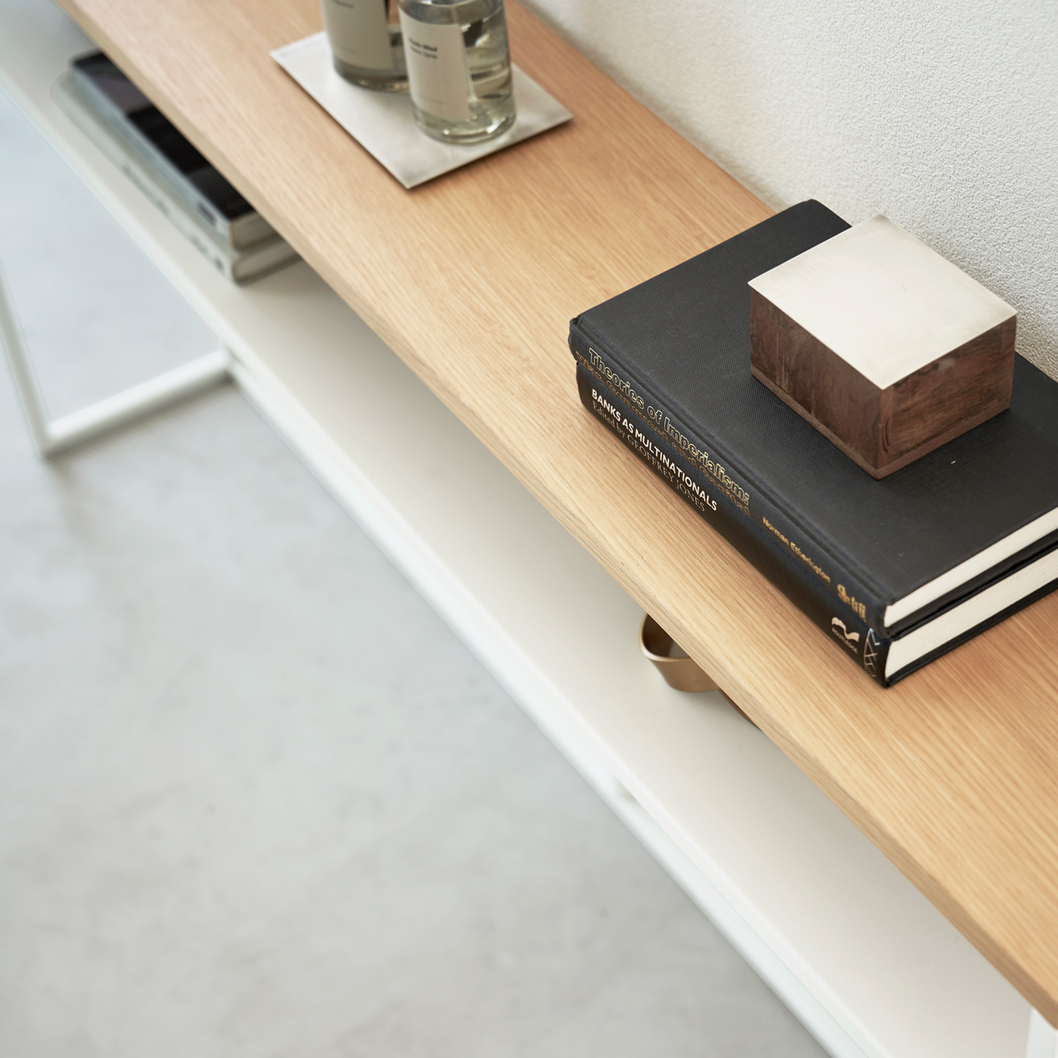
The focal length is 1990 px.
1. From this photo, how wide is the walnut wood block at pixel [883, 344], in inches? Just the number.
4
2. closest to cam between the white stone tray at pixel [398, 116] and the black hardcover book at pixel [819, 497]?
black hardcover book
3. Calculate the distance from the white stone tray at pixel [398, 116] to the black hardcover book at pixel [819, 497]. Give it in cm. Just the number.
42
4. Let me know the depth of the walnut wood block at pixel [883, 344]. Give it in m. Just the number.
0.87
